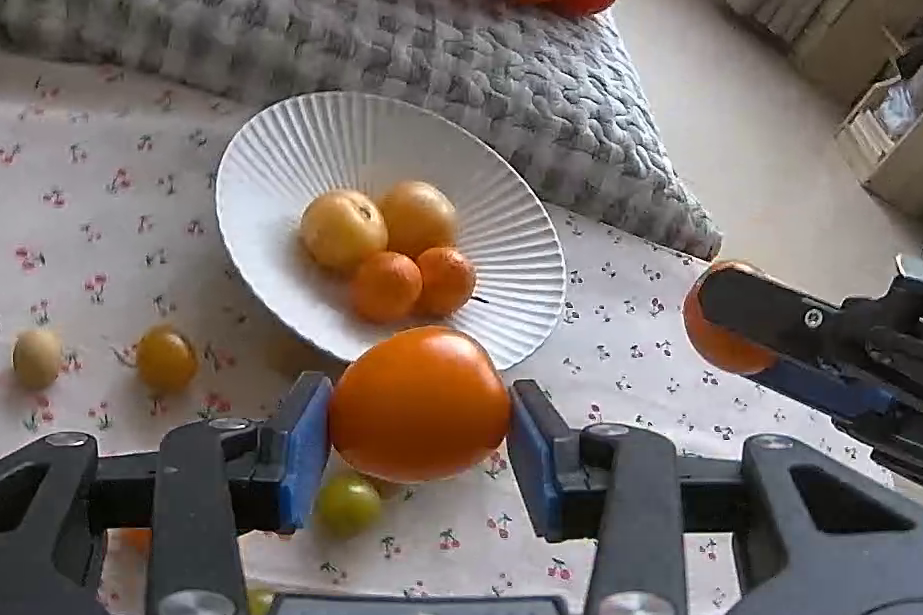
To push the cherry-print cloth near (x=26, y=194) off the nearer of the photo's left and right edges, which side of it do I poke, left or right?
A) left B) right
B) right

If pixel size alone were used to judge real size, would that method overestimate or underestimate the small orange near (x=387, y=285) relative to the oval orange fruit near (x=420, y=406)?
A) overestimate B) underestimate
B) underestimate

